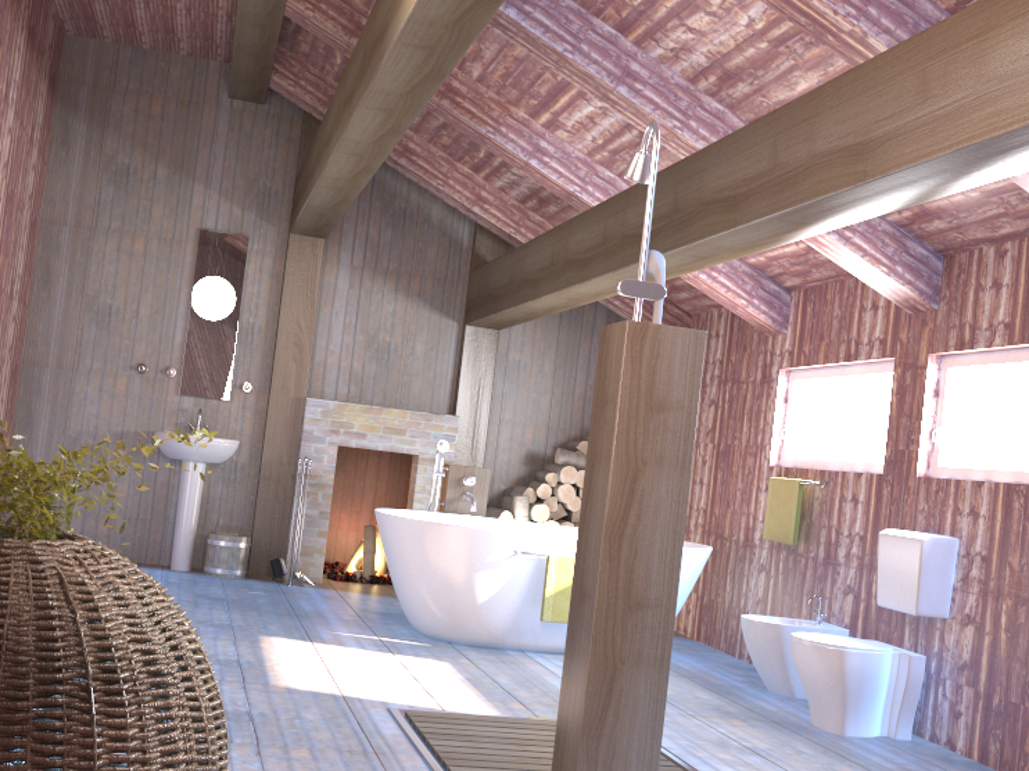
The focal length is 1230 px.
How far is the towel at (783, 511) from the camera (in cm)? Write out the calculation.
Edges: (787, 477), (779, 542)
Physical span ≈ 36.6 cm
Span in the image = √((787 − 779)² + (542 − 477)²) = 65 px
Depth = focal length × physical span ÷ span in the image = 1230 × 36.6 ÷ 65 = 692.6 cm
